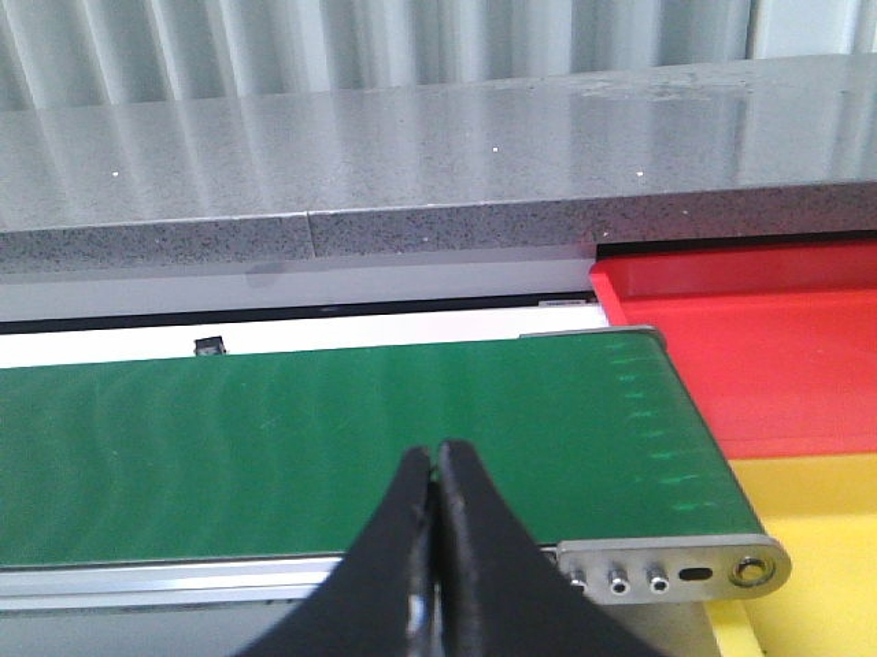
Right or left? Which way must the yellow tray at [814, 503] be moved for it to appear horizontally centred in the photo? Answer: left
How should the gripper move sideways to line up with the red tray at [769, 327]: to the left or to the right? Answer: right
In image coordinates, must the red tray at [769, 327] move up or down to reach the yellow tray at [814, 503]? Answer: down
